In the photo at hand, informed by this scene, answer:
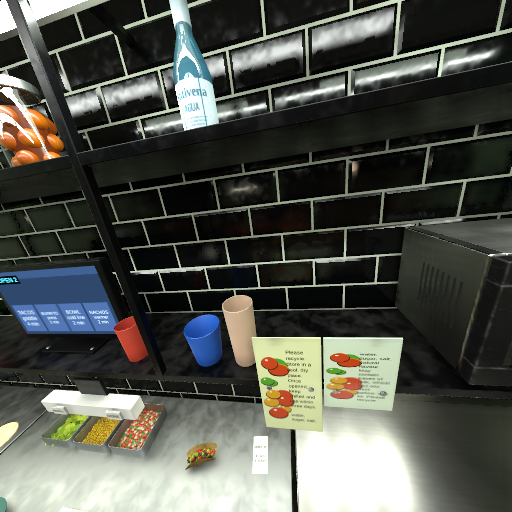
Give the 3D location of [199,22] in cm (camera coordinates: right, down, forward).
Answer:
(-14.6, -60.2, 48.2)

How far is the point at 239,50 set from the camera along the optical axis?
489mm

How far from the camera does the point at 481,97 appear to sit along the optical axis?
273 millimetres

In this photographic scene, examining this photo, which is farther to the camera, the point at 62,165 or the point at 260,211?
the point at 260,211

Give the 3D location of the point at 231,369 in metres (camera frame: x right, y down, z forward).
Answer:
(-0.067, 0.309, 0.510)

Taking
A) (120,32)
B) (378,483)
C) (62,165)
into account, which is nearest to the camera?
(62,165)

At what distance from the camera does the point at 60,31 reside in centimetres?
53.3

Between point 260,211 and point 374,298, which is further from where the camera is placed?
point 374,298

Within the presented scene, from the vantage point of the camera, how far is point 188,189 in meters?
0.631

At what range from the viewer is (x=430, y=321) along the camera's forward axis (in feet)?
1.589

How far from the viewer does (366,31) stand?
1.454 ft

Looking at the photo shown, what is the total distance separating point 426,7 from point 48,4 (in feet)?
2.463

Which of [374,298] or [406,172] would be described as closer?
[406,172]

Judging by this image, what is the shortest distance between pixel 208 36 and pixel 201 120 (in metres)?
0.345

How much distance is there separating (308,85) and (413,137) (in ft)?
1.021

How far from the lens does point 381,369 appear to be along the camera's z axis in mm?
397

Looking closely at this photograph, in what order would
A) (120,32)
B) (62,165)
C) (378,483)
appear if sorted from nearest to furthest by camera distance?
1. (62,165)
2. (120,32)
3. (378,483)

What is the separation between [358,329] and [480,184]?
0.522 metres

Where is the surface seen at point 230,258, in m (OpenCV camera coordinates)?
(-0.095, 0.009, 0.696)

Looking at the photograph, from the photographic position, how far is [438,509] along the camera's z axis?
48.6cm

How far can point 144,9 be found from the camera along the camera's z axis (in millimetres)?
493

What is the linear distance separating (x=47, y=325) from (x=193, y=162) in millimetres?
798

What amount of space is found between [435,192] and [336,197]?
0.266 metres
